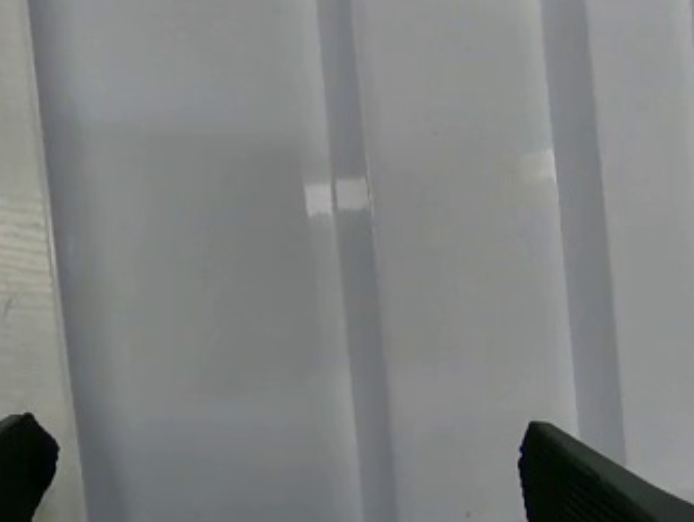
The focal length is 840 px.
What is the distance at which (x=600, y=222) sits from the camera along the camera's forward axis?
0.370 m

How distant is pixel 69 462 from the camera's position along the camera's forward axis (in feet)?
0.971

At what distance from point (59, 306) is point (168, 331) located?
0.134ft

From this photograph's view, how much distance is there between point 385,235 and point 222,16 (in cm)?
10.6

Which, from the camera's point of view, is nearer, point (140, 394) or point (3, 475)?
point (3, 475)

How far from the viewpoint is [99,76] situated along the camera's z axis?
0.313m

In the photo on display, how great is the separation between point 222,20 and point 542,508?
0.818 ft

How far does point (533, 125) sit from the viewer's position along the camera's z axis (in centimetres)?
37.0

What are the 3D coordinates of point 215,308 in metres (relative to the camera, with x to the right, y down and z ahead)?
(-0.050, 0.018, 0.319)

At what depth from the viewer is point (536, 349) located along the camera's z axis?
36.1cm

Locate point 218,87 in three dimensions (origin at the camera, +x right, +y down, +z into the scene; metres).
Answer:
(-0.050, -0.066, 0.327)

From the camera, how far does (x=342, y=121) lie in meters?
0.339

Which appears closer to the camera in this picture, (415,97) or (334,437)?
(334,437)

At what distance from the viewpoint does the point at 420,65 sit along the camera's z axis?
355 mm

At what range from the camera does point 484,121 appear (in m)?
0.362

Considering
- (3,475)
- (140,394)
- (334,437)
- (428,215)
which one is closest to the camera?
(3,475)

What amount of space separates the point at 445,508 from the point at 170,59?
20.8cm

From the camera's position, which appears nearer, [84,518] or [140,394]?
[84,518]

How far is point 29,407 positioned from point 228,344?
7.6 cm

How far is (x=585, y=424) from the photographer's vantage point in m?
0.365

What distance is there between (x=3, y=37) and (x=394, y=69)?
0.151 metres

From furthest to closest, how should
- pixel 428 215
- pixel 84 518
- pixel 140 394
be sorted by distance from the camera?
pixel 428 215 > pixel 140 394 > pixel 84 518

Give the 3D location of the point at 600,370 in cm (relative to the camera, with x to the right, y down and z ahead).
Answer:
(11.0, 4.8, 36.7)
